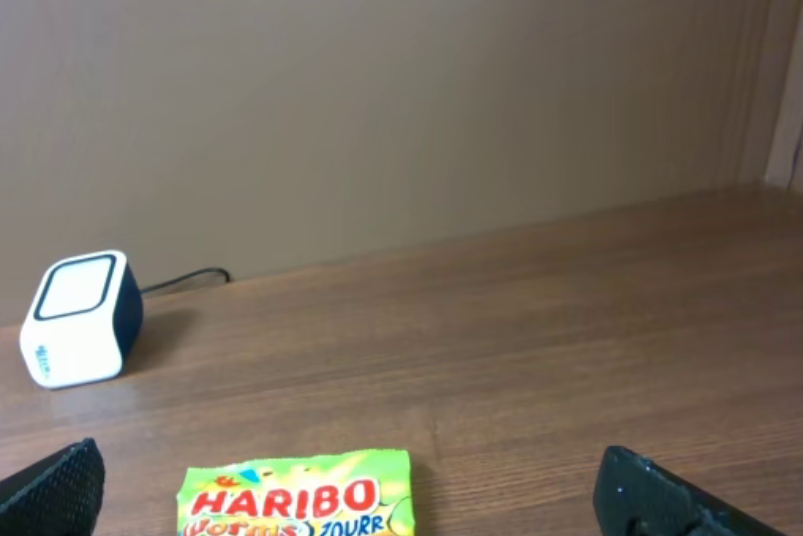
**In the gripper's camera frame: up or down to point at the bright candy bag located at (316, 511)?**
Down

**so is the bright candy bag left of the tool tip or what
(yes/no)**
Yes

